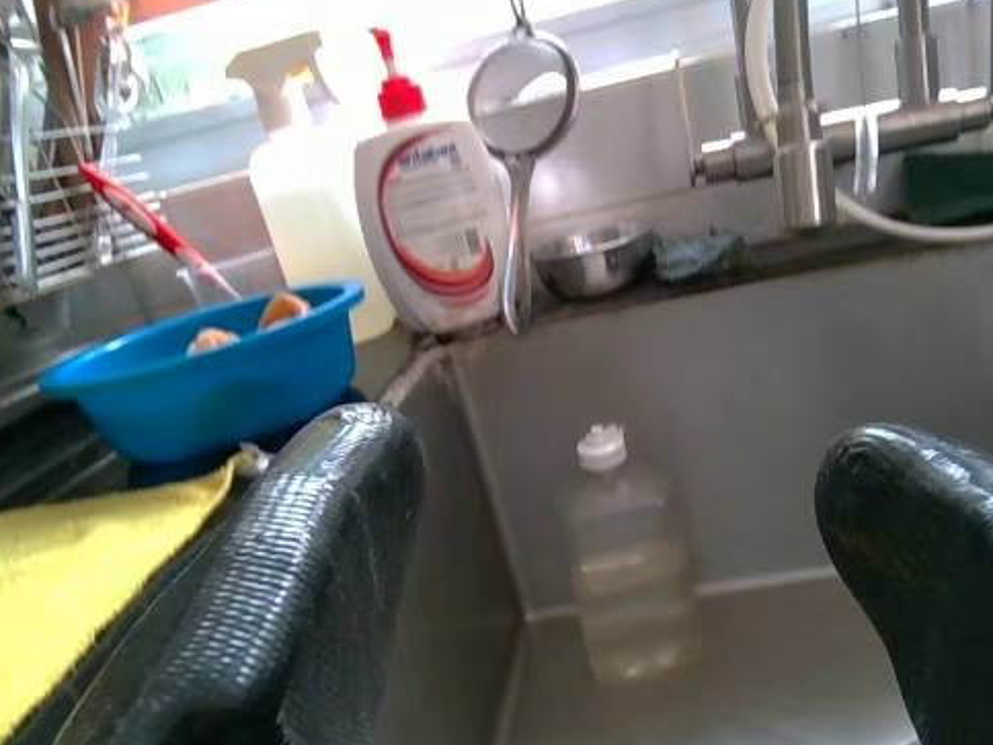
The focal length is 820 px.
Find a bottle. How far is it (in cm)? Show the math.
Location: (637, 600)
Endpoints: (575, 560), (687, 542)
Span in the image = √((687 − 575)² + (560 − 542)²) = 113 px
Actual span ≈ 7.3 cm
Depth = focal length × actual span ÷ span in the image = 820 × 7.3 ÷ 113 = 53.0 cm
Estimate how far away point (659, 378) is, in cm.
53.8
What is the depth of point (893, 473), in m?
0.088
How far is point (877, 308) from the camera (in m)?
0.512
